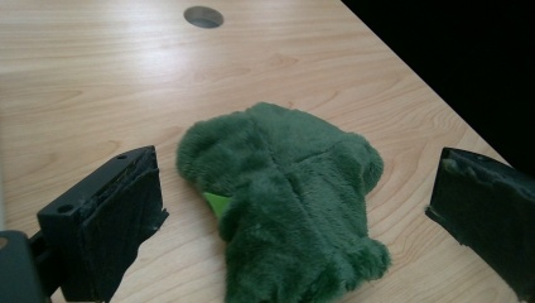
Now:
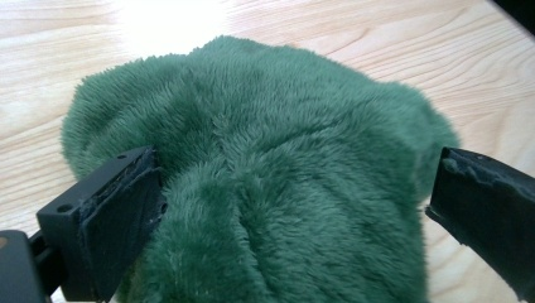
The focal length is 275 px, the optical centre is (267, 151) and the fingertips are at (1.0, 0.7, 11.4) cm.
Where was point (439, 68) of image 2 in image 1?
[383, 118]
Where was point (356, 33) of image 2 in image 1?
[330, 95]
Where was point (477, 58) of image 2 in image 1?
[407, 112]
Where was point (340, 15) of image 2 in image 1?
[319, 83]
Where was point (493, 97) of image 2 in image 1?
[416, 137]
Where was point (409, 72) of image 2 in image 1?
[364, 120]
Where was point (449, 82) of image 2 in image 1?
[389, 127]
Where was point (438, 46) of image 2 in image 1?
[382, 103]
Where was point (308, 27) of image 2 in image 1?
[299, 90]
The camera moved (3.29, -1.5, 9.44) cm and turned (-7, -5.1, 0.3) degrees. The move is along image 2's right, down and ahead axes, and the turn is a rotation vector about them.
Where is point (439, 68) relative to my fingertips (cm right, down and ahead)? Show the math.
In image 1: (383, 118)
Lens distortion: small, but the shift is too small to rely on once the turn is undone
Depth ~ 20.2 cm
Right of the camera ~ 12.8 cm
Down from the camera ~ -6.2 cm
From the fingertips = (right, down, depth) - fingertips = (12.8, -6.2, 20.2) - (1.0, 0.7, 11.4) = (11.8, -6.9, 8.8) cm
Between the fingers? no
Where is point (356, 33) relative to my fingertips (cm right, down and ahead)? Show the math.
In image 1: (330, 95)
Lens distortion: small
With the camera's turn undone = (330, 95) rotated by (7, 5.1, -0.3) degrees = (359, 57)
Shift in y = 57 - 33 = 24 px
Pixels from centre = 57 - 151 = -94 px
Depth = (focal length * move down - pixels from centre * move ahead) / shift = (275 * (-1.5) - (-94) * 9.44) / 24 = (-412.5 - (-887.36)) / 24 = 474.86 / 24 = 19.8 cm
Right of the camera = (x - centre x) * depth / focal length = (356 - 267) * 19.8 / 275 = 6.4 cm
Down from the camera = (y - centre y) * depth / focal length = (33 - 151) * 19.8 / 275 = -8.5 cm
From the fingertips = (right, down, depth) - fingertips = (6.4, -8.5, 19.8) - (1.0, 0.7, 11.4) = (5.4, -9.2, 8.4) cm
Between the fingers? no
